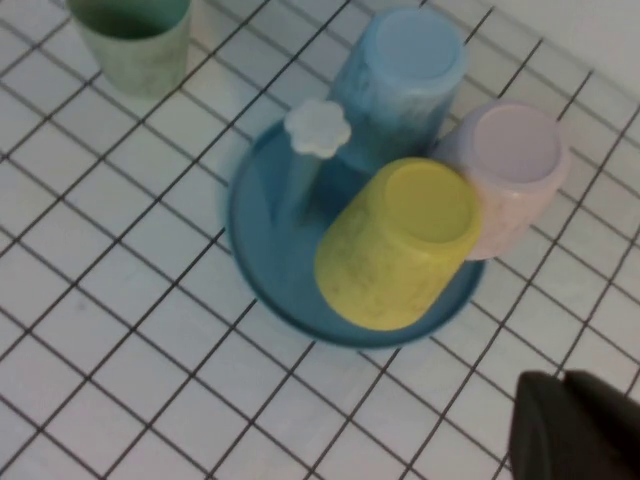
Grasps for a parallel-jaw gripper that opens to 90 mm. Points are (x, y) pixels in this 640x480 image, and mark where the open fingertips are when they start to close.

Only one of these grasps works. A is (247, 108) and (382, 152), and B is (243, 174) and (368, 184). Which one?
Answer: A

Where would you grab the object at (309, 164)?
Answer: [[261, 136], [358, 166]]

